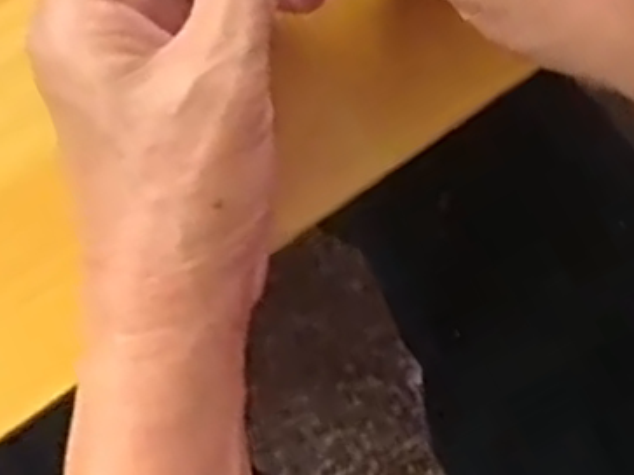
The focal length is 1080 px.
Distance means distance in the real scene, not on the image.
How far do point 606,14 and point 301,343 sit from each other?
23.56 inches

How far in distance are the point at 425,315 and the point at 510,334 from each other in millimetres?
39

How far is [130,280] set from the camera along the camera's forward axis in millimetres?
266

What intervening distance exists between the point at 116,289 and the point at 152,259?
1.4 centimetres

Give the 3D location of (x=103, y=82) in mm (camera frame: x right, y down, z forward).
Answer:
(-53, -38, 264)

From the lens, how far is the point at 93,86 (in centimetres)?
26.4

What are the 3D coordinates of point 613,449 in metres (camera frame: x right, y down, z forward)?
(0.125, 0.089, 0.469)

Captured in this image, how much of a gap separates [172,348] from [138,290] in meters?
0.02

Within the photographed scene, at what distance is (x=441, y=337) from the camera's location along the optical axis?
49.5 centimetres

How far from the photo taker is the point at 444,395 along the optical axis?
49.1cm

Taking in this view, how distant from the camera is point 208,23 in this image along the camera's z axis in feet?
0.87

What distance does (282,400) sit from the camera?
0.83 meters

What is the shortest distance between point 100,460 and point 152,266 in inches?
1.93

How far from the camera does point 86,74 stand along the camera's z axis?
264 mm

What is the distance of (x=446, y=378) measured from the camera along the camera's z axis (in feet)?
1.61

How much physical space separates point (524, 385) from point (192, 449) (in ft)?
0.82

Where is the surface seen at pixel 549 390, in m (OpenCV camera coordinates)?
(0.101, 0.066, 0.481)

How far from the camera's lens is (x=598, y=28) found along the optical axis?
0.27 metres
